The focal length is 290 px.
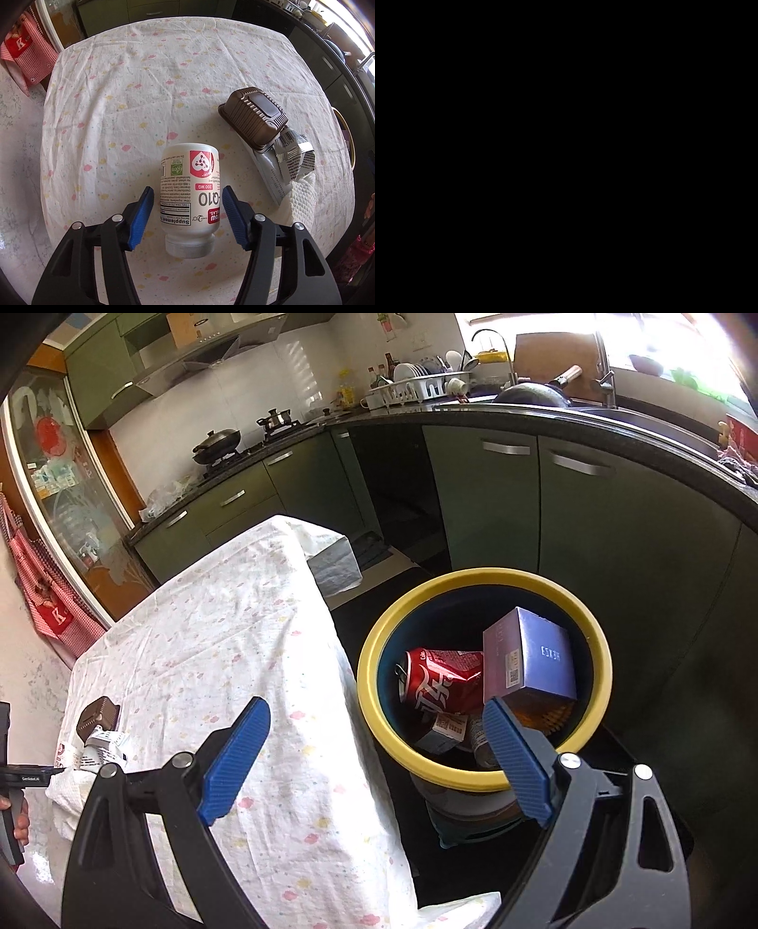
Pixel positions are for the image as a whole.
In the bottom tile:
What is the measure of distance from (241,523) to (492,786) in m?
1.657

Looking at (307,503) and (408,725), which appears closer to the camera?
(408,725)

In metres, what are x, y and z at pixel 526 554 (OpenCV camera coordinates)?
(0.375, -0.173, 0.640)

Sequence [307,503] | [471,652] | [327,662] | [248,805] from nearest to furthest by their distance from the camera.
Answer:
[248,805]
[327,662]
[471,652]
[307,503]

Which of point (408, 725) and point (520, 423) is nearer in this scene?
point (408, 725)

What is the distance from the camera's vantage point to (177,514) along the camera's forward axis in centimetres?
123.3

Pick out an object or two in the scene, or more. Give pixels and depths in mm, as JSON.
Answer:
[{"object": "yellow-rimmed bin", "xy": [484, 678], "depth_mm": 262}, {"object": "red can", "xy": [441, 683], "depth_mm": 270}]

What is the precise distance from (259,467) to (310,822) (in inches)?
63.33

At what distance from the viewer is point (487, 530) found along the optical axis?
739 millimetres

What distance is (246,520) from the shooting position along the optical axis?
1.439 meters

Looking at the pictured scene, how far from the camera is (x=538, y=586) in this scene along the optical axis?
0.277m

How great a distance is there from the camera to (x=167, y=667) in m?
0.292

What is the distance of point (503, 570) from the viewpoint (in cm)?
30.1

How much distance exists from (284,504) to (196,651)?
141.7 cm

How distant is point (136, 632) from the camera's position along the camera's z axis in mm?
403

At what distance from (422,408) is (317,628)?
2.796 ft

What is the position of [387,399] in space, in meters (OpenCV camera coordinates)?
(0.063, -1.086, 1.102)

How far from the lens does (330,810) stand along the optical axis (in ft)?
0.472
